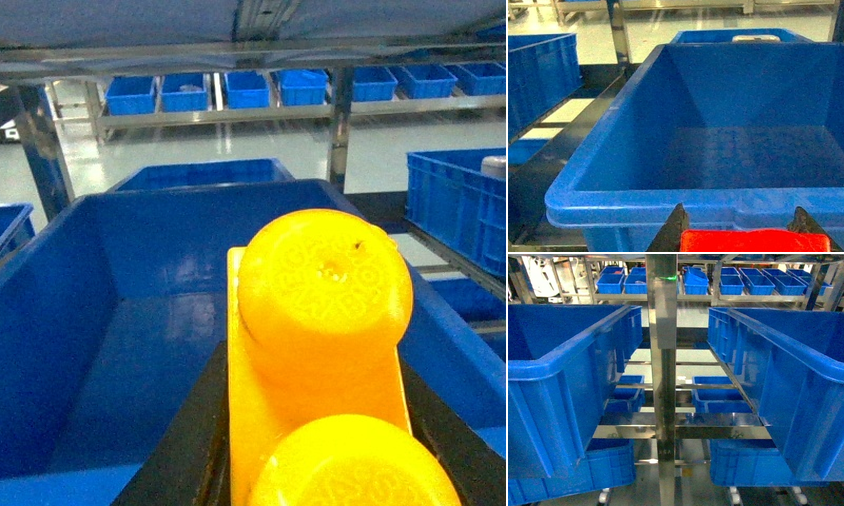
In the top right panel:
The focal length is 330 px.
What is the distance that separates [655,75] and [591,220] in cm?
34.2

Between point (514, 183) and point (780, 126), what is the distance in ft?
1.56

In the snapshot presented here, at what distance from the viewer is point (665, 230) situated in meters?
0.07

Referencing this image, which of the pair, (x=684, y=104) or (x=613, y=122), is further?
(x=684, y=104)

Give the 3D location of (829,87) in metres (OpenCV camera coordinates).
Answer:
(0.297, -0.075, 0.620)

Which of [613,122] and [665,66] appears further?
[665,66]

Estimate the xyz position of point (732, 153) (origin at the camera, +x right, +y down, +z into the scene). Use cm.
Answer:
(10.0, 4.9, 58.0)

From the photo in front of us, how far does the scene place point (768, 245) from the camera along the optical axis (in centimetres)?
6.5

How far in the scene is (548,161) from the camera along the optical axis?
55.8cm

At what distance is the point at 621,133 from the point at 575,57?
79.5 cm

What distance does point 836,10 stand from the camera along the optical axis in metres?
0.94

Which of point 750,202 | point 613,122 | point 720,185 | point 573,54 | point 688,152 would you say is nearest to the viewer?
point 750,202

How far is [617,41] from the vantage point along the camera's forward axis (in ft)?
3.40

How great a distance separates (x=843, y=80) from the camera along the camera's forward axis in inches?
22.50

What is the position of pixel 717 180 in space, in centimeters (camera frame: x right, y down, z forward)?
(6.6, 8.7, 51.4)

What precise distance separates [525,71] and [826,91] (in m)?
0.64

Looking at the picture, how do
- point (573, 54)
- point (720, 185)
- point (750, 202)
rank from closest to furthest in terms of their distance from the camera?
point (750, 202) → point (720, 185) → point (573, 54)

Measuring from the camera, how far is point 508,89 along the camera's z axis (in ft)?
2.32

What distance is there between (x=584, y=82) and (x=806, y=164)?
0.79 m

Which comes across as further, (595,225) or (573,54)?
(573,54)

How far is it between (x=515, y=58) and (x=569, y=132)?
0.22m

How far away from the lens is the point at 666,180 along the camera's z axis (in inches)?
20.51

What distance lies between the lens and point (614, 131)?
313 millimetres
